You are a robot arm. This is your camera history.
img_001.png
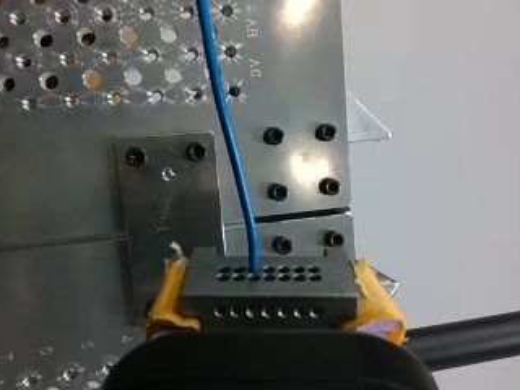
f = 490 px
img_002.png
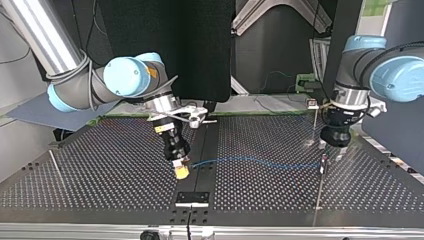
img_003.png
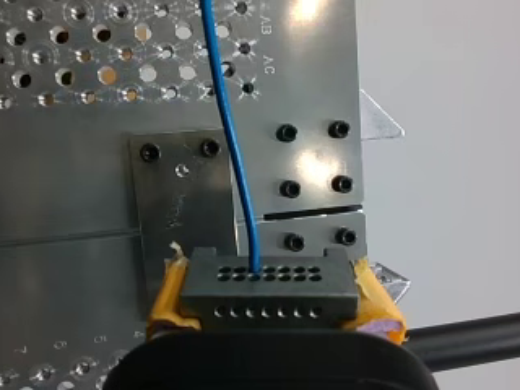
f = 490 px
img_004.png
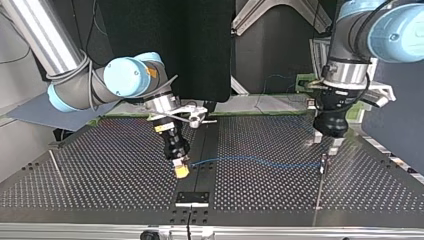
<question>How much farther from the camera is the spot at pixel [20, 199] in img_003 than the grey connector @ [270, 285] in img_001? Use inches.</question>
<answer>5.1</answer>
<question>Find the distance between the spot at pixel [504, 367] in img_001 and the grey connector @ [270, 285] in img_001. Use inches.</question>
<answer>11.6</answer>
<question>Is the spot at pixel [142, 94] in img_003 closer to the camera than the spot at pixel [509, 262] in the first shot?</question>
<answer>yes</answer>
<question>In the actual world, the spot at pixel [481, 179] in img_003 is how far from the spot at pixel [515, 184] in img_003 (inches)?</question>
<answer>1.0</answer>
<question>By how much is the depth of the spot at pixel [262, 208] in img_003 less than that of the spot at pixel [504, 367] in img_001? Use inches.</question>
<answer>2.8</answer>
